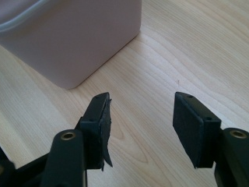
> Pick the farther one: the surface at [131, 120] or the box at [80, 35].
The surface at [131, 120].
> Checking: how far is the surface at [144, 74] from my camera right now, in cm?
22.7 cm.
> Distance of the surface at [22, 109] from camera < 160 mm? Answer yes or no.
No.
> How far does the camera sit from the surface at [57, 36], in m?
0.142 m.
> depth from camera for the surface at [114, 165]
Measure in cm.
19.5 cm.
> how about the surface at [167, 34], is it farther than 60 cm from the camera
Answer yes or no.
No.
